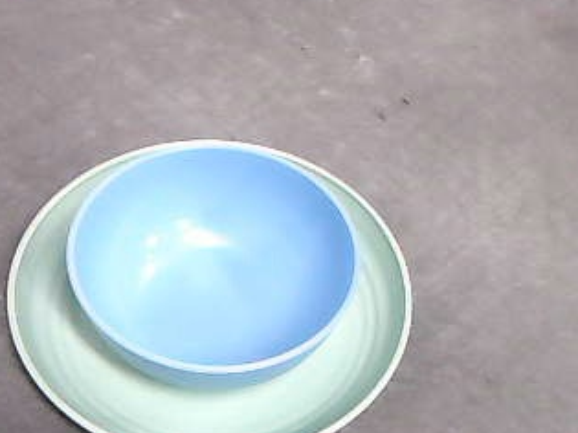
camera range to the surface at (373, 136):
54.0 cm
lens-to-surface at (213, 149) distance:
45.2 cm
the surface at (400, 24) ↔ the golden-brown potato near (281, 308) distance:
golden-brown potato not visible
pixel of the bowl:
(210, 259)
